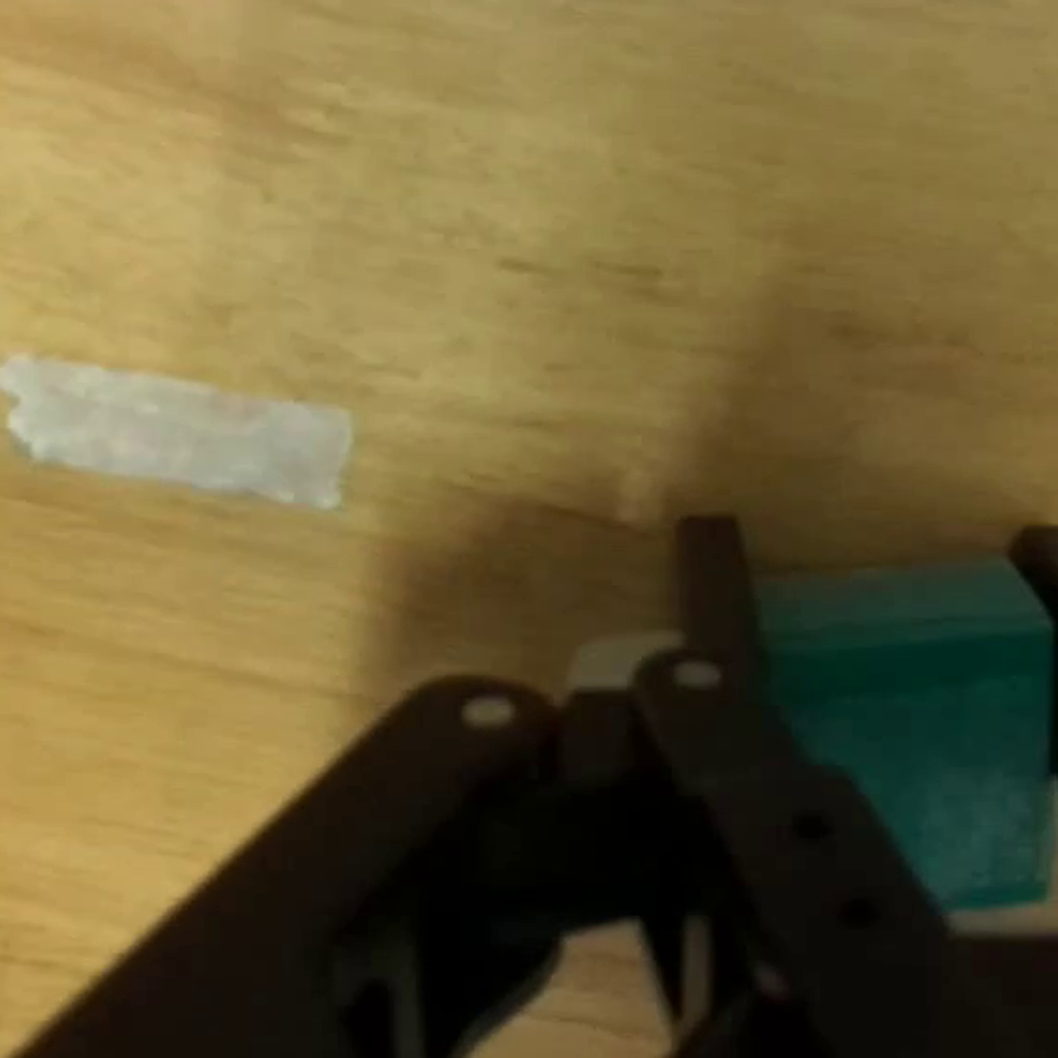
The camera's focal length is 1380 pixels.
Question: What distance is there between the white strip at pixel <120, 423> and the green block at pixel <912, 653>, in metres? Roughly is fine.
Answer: ~0.09 m

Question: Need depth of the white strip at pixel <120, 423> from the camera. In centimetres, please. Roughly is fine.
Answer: The white strip at pixel <120, 423> sits about 16 cm away.

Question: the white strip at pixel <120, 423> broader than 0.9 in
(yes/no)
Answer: no

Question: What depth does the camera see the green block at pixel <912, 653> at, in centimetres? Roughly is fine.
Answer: Around 14 cm.

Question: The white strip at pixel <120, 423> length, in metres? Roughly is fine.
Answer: About 0.04 m, I think.

